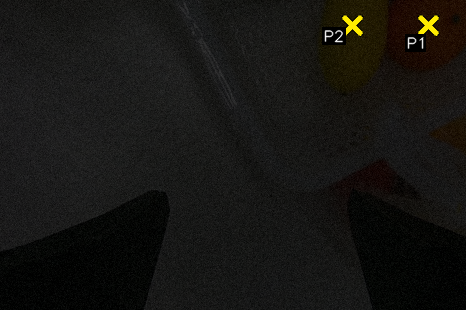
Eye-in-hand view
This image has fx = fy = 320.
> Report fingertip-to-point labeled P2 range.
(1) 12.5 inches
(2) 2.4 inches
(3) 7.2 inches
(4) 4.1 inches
(3)
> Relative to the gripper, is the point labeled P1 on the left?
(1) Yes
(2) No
(2)
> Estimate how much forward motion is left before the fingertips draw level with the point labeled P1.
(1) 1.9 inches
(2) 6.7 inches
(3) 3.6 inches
(2)
